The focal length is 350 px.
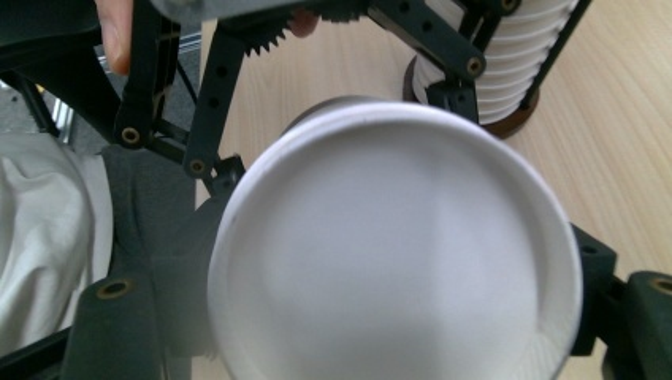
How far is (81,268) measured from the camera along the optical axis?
32.3 centimetres

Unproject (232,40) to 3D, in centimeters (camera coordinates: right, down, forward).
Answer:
(-3.1, -4.4, 10.2)

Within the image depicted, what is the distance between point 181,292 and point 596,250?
84 millimetres

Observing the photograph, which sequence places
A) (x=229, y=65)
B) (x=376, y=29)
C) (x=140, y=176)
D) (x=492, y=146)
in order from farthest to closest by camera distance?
(x=140, y=176), (x=376, y=29), (x=229, y=65), (x=492, y=146)

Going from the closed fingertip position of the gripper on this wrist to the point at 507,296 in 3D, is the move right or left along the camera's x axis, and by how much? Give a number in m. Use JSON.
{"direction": "right", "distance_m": 0.027}

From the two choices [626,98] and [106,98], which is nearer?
[626,98]

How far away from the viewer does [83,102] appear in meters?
0.468

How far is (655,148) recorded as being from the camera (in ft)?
0.819

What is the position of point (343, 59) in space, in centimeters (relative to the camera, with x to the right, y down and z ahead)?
(0.7, -12.4, 32.8)

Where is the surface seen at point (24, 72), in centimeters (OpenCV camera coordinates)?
(-37.7, -14.3, 41.6)

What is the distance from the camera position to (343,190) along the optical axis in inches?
2.63

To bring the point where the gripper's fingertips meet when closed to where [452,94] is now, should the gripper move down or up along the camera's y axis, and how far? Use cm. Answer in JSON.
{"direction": "up", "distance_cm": 4.2}

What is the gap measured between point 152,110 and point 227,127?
21.4 centimetres

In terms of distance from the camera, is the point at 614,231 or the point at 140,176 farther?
the point at 140,176

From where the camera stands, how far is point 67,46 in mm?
373

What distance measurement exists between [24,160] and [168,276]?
0.410 meters

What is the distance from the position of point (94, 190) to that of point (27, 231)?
74 millimetres

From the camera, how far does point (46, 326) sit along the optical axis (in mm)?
288

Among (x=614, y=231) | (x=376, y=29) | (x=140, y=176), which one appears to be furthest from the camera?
(x=140, y=176)

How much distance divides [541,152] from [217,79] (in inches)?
9.79

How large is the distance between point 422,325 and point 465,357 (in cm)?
1.2

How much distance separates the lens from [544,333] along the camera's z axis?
0.235ft

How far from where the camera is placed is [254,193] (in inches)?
2.51

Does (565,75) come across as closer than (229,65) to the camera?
No

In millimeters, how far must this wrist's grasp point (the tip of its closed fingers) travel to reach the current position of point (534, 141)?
216

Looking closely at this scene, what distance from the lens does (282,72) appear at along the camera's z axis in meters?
0.333

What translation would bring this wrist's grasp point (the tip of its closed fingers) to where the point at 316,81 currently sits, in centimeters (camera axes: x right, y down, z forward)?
(-2.7, -10.7, 20.9)
